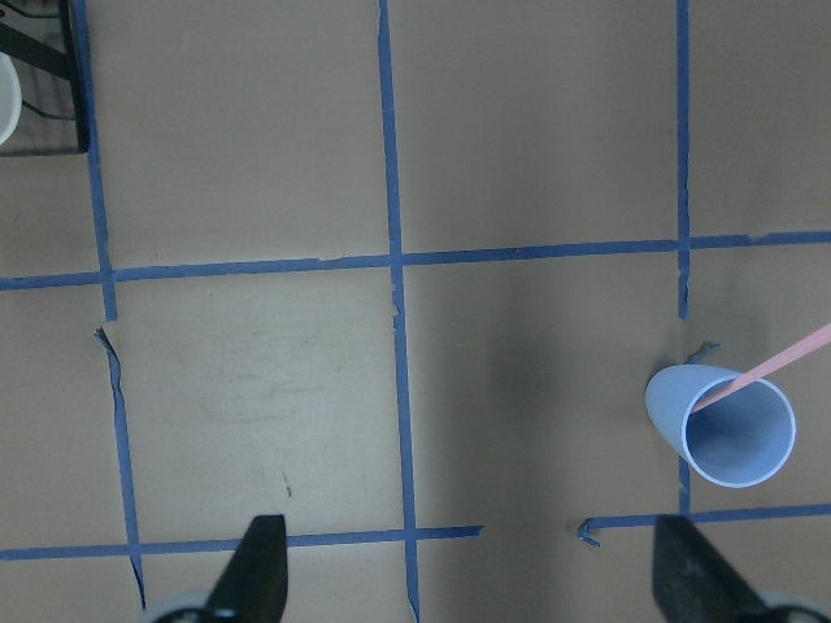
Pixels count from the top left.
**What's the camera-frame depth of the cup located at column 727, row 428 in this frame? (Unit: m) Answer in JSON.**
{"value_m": 0.479}

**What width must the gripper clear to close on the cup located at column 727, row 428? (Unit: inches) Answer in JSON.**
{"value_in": 3.1}

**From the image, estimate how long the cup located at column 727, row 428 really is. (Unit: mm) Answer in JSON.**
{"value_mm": 110}

